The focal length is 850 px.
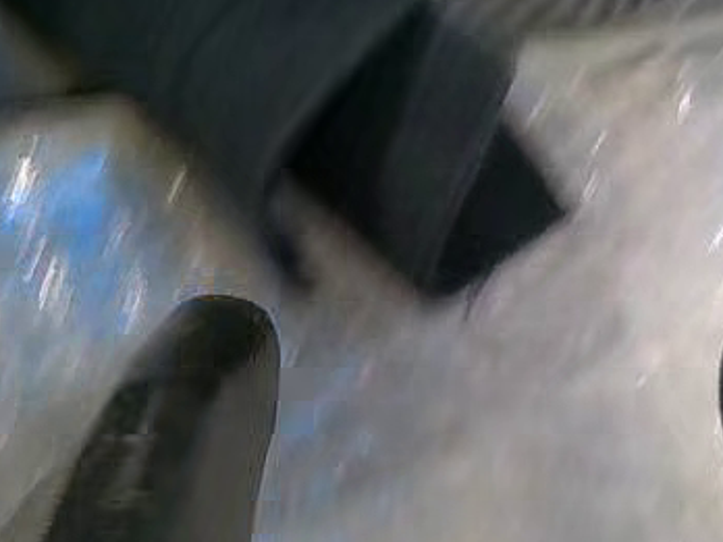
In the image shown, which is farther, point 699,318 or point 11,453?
point 699,318

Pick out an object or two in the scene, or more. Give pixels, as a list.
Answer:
- garment (312, 82)

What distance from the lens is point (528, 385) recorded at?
0.465 feet

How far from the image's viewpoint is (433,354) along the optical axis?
0.134 meters

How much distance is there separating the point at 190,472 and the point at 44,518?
11 mm

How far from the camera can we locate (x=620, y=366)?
14.8 cm

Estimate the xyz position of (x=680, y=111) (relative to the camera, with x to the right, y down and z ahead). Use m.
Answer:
(0.063, -0.032, 0.164)

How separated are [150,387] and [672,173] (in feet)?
0.378

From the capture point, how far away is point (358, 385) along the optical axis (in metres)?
0.128

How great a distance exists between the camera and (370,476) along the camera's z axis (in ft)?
0.428

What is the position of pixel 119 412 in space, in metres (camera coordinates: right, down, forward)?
(-0.020, 0.012, 0.072)

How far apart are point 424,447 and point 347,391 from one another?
0.056 ft

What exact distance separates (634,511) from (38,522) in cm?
11.9

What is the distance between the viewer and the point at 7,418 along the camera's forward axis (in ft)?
0.359

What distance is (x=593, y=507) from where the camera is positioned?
14.9 cm

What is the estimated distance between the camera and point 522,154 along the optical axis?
4.50 inches
